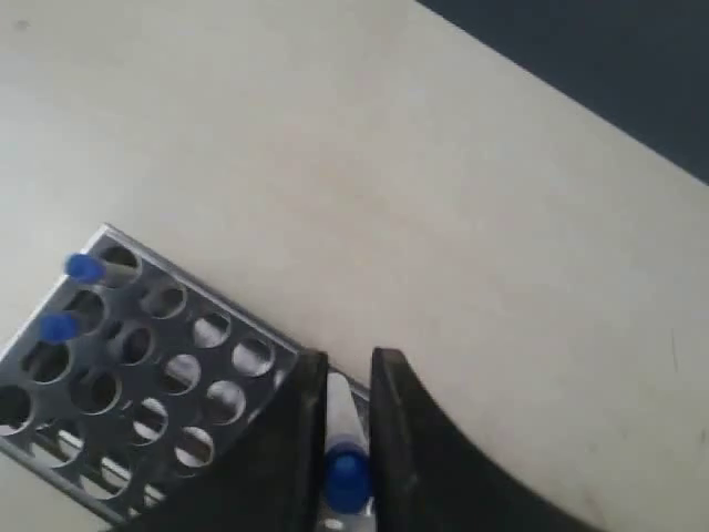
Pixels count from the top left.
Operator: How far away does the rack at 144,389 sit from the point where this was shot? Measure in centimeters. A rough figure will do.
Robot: 25 centimeters
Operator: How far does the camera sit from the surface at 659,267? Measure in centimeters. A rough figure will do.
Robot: 42 centimeters
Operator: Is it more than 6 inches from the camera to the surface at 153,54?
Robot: yes
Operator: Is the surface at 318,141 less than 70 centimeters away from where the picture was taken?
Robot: yes
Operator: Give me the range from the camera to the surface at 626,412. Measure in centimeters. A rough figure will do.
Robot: 38 centimeters
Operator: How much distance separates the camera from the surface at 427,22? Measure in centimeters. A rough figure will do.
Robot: 45 centimeters
